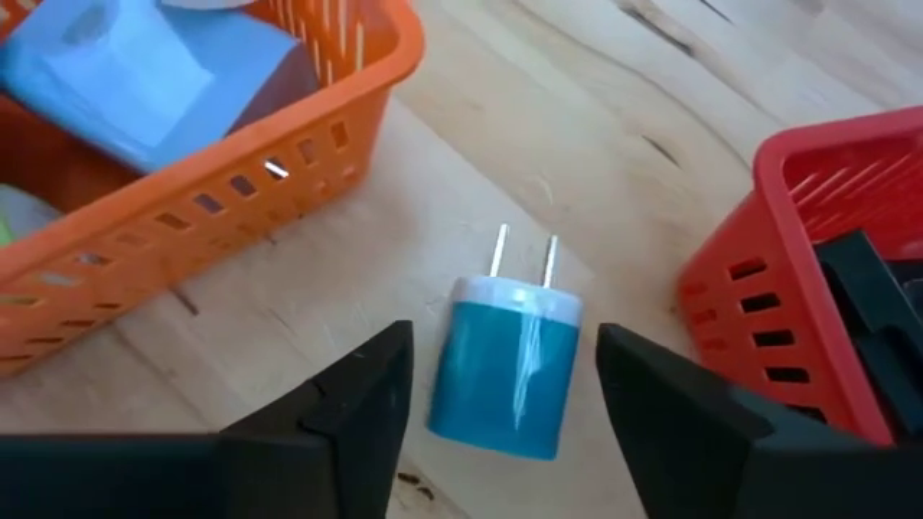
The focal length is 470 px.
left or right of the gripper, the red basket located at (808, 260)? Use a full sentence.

The side of the gripper that the red basket located at (808, 260) is on is the right.

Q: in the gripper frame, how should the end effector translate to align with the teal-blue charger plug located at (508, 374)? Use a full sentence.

In the wrist camera view, aligning the jaws with the teal-blue charger plug located at (508, 374) takes a move of 0.0 centimetres right and 0.5 centimetres down.

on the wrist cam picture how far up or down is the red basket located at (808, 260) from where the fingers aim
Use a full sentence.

To bring the jaws onto the red basket located at (808, 260) vertically in the wrist view, the gripper should travel 2.9 centimetres up.

